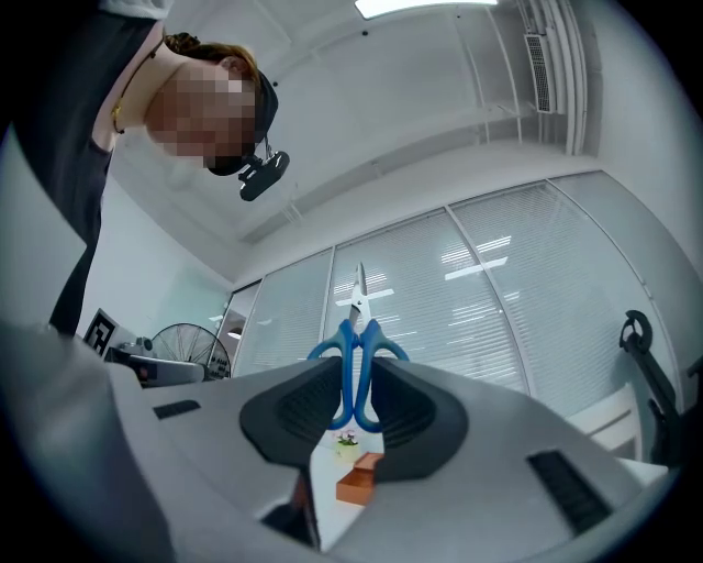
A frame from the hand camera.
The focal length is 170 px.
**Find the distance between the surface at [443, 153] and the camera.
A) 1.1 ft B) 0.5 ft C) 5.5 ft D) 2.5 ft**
C)

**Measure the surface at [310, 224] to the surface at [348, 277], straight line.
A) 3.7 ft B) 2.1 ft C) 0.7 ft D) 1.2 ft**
A)

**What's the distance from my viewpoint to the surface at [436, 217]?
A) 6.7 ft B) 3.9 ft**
B)

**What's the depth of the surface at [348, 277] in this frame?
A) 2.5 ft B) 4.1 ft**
B)

